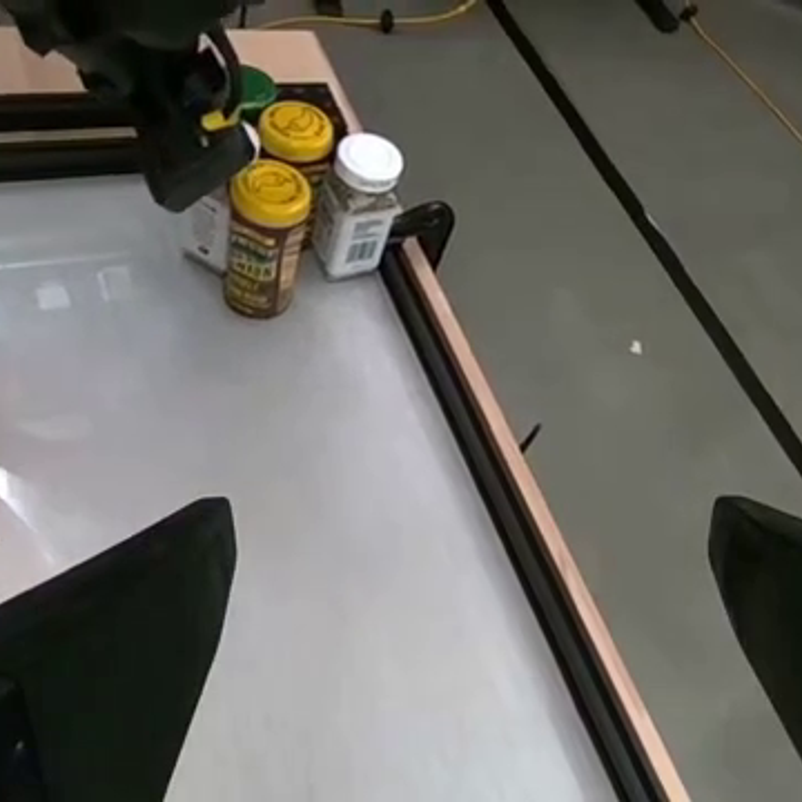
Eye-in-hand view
gripper aperture needed for the white lid near [366, 159]? Tell me briefly. Answer: I'd say 46 millimetres.
Could you tell me how far apart the white lid near [366, 159] and the white-lidded jar near [357, 212] really are? Tell me briefly. Answer: 37 millimetres
What's the distance to the white lid near [366, 159] from the camera position? Tell me briefly. Answer: About 486 millimetres.
i need the depth for the white-lidded jar near [357, 212]
Tell me briefly. Answer: Looks like 504 millimetres.
